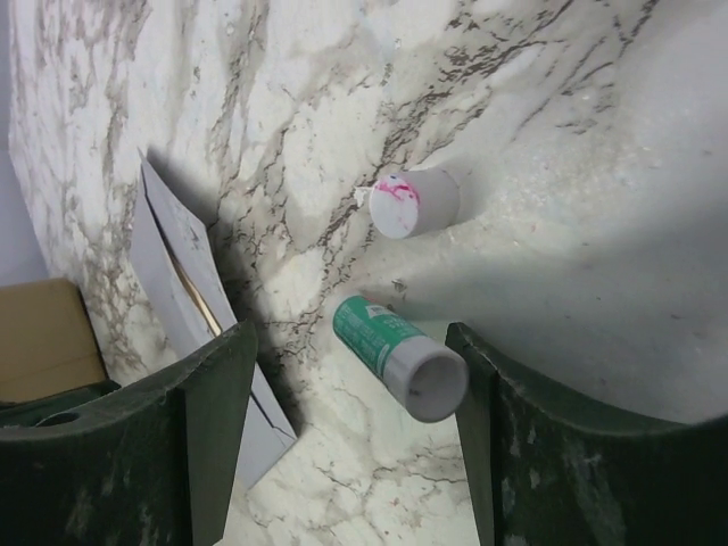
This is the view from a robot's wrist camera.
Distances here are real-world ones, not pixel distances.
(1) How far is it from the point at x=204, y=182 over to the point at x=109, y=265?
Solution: 25.2 cm.
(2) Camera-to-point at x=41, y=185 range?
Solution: 60.2 cm.
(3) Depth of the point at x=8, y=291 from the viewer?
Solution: 51.7 cm.
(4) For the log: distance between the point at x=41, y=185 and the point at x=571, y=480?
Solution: 73.6 cm.
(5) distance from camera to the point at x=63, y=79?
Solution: 41.4 cm.
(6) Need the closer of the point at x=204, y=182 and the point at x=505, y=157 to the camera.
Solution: The point at x=505, y=157.
